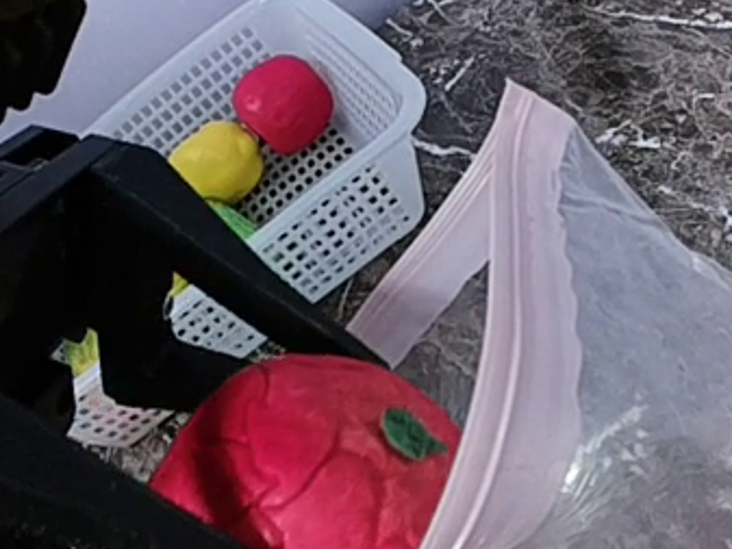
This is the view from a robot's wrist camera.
Would point (263, 491) be farther from the viewpoint than point (683, 44)? (Y/N)
N
Along the viewing direction, how far away is point (303, 68)? A rough figure will do.
Measured from the camera, point (303, 68) is 55 centimetres away.
the depth at point (140, 376)? A rough figure will do.
The camera is separated from point (140, 376) by 17 centimetres.
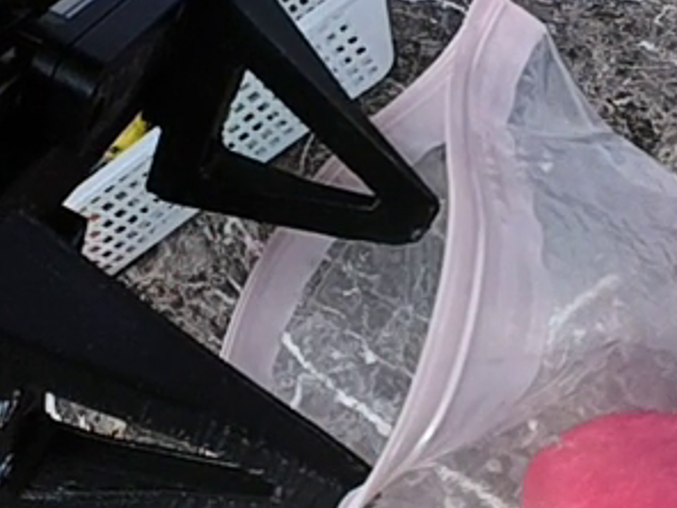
Would point (67, 289) be farther from the viewpoint than point (625, 110)? (Y/N)
N
Along the viewing direction, how far away is point (266, 49)? A rough figure will do.
Measured from the camera, point (266, 49) is 17 centimetres away.
the depth at point (200, 353)? A rough figure will do.
The camera is separated from point (200, 353) by 11 centimetres.
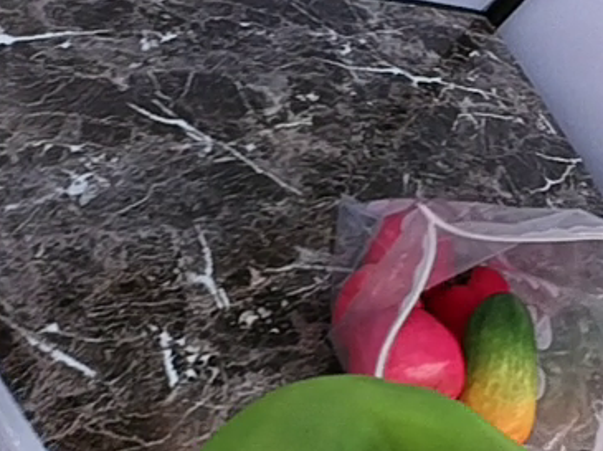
Would point (316, 435) be farther from the viewpoint than point (136, 281)? (Y/N)
N
Along the viewing direction, how far away is point (80, 294)? A rough figure will do.
Measured from the camera, point (80, 294) is 37 centimetres away.
the depth at point (415, 32)? A rough figure will do.
The camera is separated from point (415, 32) by 73 centimetres.
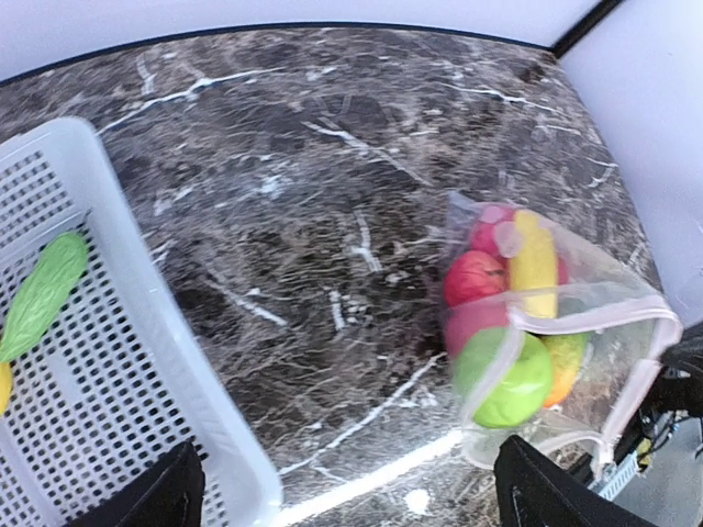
Would point (339, 439) be farther from the viewpoint than point (449, 22)? (Y/N)
N
Along the viewing direction, how far away is point (235, 29)? A rough figure will do.
Measured from the camera, point (235, 29) is 42 centimetres away.
the depth at point (392, 416)? A rough figure will do.
The camera is separated from point (392, 416) by 35 centimetres.
